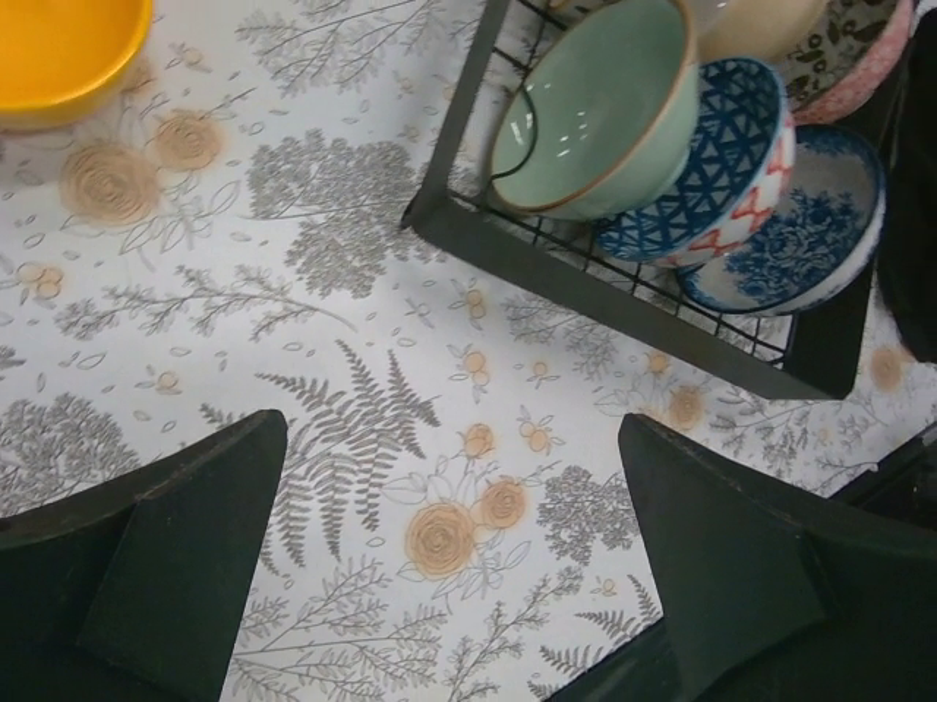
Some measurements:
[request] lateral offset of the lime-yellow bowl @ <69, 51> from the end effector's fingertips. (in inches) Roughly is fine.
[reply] 6 in left, approximately.
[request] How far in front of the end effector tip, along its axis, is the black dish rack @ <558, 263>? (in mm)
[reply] 122 mm more.
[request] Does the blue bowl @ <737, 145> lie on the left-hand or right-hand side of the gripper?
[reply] right
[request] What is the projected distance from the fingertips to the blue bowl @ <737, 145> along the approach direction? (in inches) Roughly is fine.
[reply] 7 in forward.
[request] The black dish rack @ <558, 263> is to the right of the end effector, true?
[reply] Yes.
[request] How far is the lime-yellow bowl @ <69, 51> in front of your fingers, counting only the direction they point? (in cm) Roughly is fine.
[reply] 16 cm along the approach axis.
